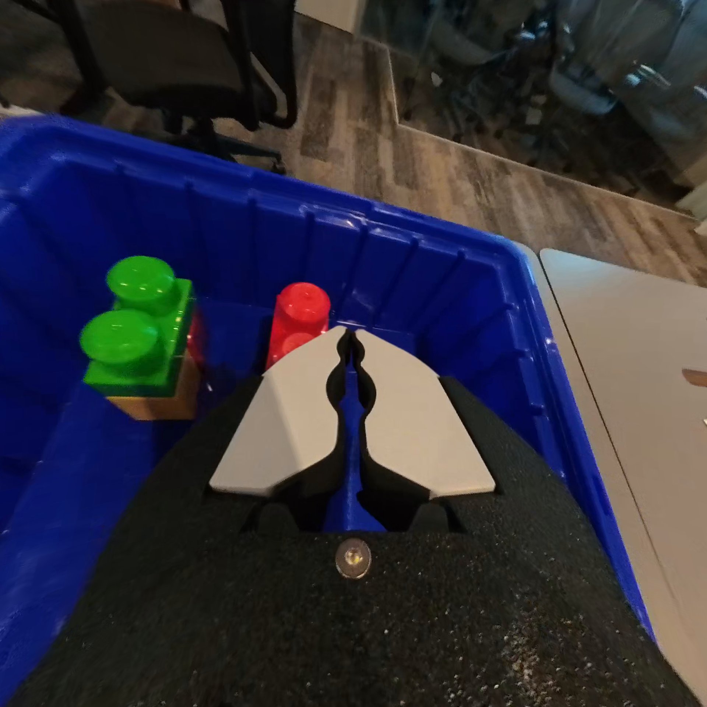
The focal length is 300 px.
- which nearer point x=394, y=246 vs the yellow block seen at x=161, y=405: yellow block seen at x=161, y=405
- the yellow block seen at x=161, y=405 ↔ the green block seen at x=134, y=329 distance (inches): 2.0
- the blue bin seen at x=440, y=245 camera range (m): 0.185
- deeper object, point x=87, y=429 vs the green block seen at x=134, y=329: point x=87, y=429
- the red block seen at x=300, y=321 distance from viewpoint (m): 0.152
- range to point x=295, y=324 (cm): 15.5
